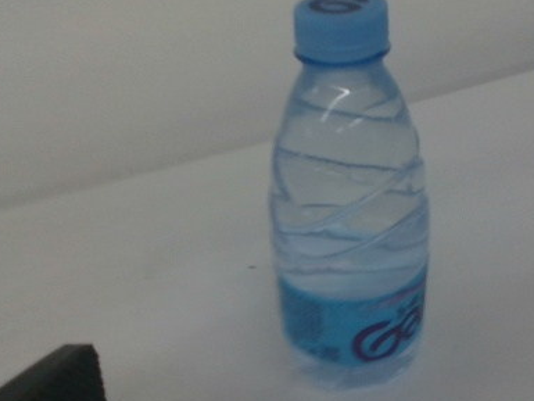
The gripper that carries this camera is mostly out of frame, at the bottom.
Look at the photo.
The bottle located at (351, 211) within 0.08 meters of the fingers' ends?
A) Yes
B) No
B
